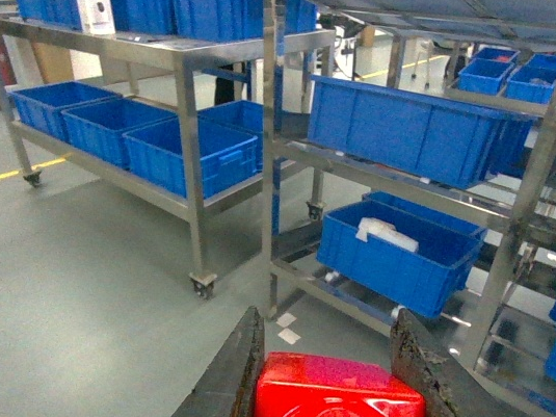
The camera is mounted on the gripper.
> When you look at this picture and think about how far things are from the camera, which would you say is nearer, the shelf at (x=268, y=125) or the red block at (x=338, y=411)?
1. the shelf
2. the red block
2. the red block
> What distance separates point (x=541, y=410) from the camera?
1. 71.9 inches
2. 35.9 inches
2. 35.9 inches
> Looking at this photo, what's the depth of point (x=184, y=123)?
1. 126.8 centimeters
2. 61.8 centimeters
1. 126.8 centimeters
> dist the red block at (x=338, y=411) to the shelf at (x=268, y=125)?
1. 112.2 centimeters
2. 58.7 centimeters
1. 112.2 centimeters
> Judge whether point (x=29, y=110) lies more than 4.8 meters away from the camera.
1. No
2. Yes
1. No
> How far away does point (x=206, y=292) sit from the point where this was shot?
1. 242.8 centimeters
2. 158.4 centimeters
2. 158.4 centimeters
